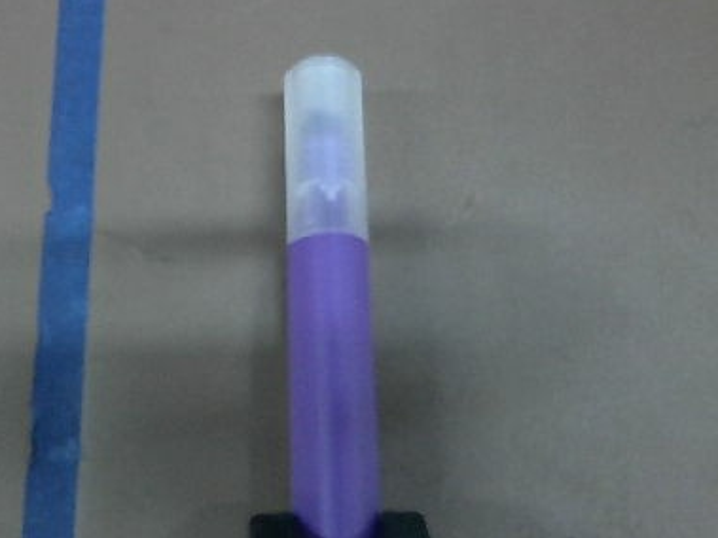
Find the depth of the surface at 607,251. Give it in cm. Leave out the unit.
18.9
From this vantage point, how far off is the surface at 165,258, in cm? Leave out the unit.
18.0
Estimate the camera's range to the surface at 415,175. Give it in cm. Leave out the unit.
18.9
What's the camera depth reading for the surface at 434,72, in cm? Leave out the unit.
19.5
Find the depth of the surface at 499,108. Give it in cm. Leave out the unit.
19.4
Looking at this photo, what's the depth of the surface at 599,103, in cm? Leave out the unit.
19.6
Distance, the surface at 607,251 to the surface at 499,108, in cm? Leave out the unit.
3.8
